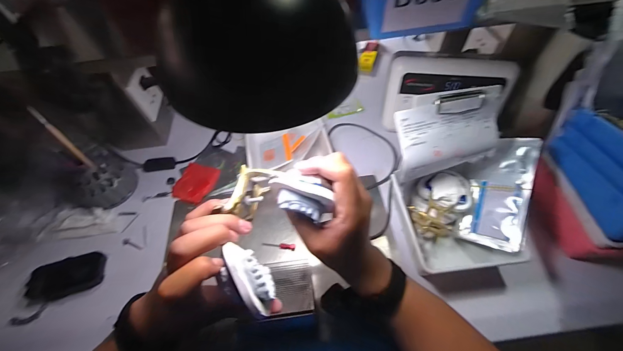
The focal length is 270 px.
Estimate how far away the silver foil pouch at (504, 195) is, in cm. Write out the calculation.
Edges: (510, 138), (488, 247)
Physical size ≈ 17.6 cm
Size in the image = sqrt((510 - 488)^2 + (247 - 138)^2) = 111 px
Distance = focal length * physical size / size in the image = 270 * 17.6 / 111 = 42.8 cm
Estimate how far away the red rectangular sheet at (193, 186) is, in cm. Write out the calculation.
Edges: (209, 166), (184, 202)
Physical size ≈ 8.7 cm
Size in the image = sqrt((209 - 184)^2 + (202 - 166)^2) = 44 px
Distance = focal length * physical size / size in the image = 270 * 8.7 / 44 = 53.4 cm
